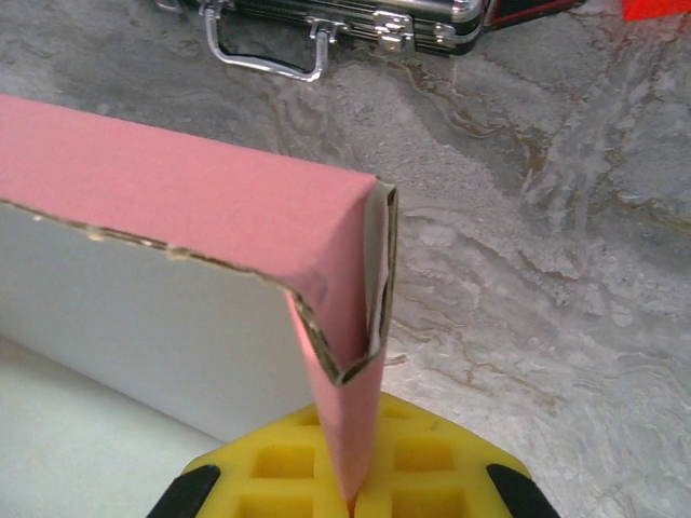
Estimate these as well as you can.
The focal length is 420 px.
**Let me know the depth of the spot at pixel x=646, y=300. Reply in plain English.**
I'd say 10.3 in.

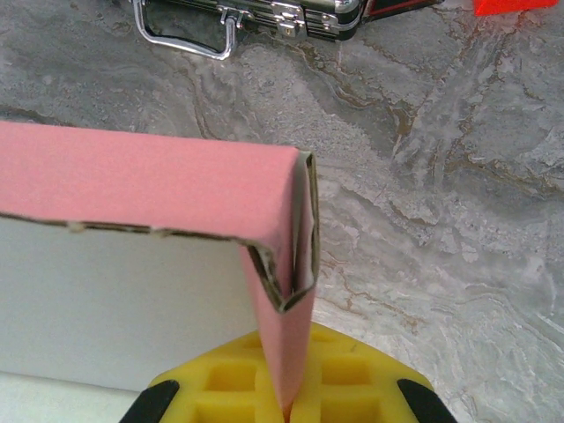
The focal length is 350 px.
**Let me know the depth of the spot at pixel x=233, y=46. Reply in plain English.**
I'd say 12.0 in.

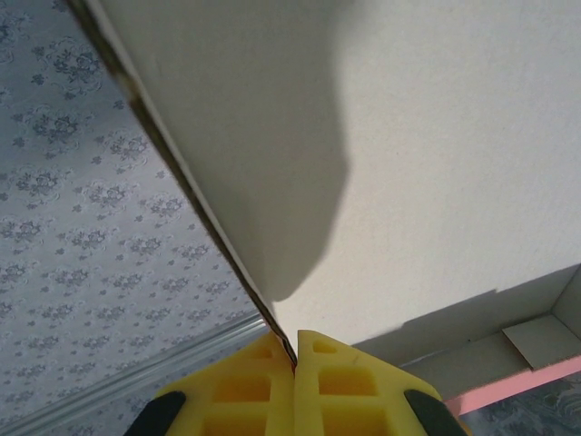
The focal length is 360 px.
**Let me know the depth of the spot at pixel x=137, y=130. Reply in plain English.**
I'd say 19.2 in.

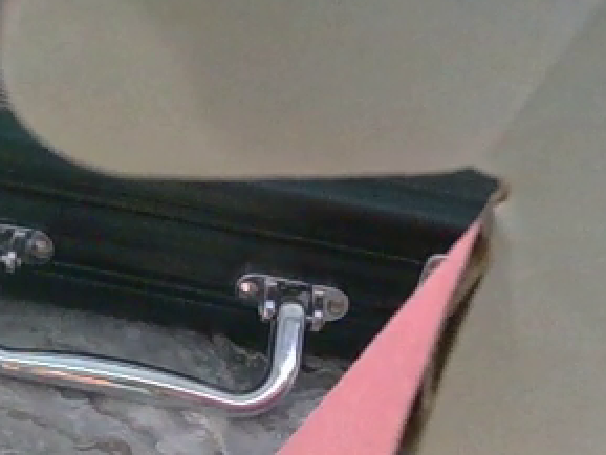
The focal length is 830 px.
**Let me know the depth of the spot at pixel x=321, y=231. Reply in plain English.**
I'd say 10.0 in.

